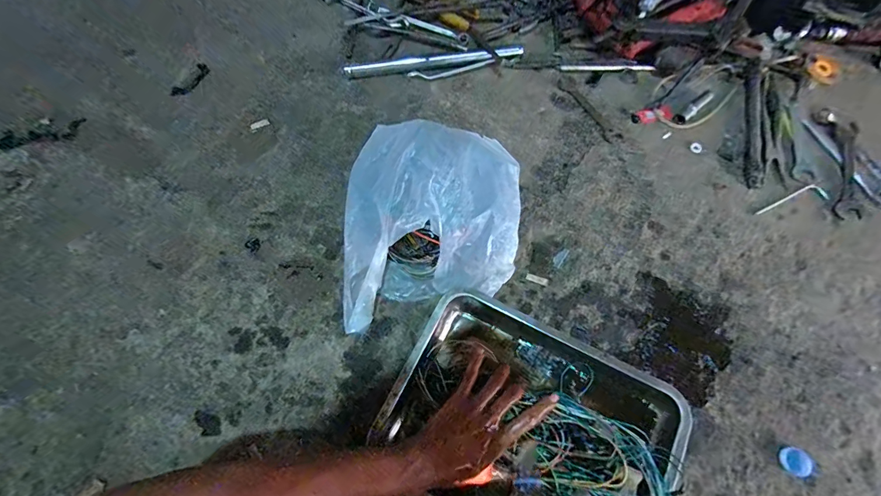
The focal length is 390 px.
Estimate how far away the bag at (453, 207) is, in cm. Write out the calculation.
Edge pixels: (417, 118), (417, 301)
Actual size ≈ 27.5 cm
Size in the image = 301 - 118 = 183 px
Depth = focal length * actual size / size in the image = 390 * 27.5 / 183 = 58.6 cm
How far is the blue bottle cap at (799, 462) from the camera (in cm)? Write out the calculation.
Edge pixels: (779, 450), (813, 472)
Actual size ≈ 5.3 cm
Size in the image = sqrt((813 - 779)^2 + (472 - 450)^2) = 40 px
Depth = focal length * actual size / size in the image = 390 * 5.3 / 40 = 51.7 cm
